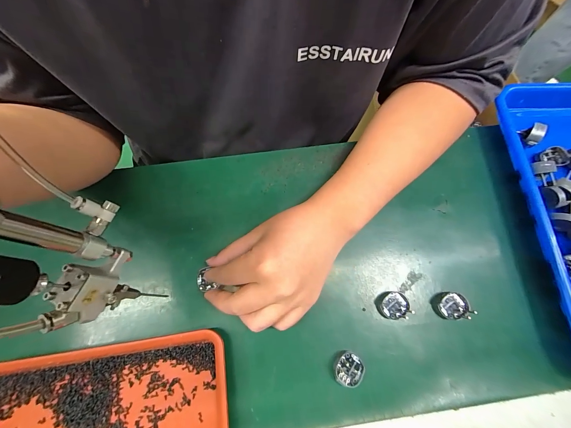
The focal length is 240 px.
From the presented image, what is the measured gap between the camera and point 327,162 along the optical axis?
30.0cm

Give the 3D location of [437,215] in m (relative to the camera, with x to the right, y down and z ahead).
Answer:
(0.180, 0.001, 0.286)

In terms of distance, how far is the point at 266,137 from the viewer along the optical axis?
0.303m

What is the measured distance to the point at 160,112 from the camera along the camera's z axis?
0.809ft

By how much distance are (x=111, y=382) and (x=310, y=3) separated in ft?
1.200

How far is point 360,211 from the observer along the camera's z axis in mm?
232

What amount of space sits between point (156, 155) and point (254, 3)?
0.212 metres

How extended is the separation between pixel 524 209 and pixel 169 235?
0.412 m

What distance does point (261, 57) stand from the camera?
21.0 centimetres

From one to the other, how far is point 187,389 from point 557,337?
1.201 feet

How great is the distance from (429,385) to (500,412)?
0.072 meters

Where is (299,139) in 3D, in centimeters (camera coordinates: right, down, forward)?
(1.8, -9.7, 31.7)

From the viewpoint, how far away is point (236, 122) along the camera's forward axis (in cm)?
27.5

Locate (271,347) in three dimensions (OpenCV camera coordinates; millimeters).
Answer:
(-14, 133, 243)

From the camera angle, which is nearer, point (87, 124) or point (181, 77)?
point (181, 77)

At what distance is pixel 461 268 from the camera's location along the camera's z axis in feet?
0.884

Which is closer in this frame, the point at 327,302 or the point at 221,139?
the point at 327,302

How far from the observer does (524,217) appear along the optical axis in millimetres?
284

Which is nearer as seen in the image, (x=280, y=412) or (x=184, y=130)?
(x=280, y=412)

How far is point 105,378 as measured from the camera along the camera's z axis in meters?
0.229

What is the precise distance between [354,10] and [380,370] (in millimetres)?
310
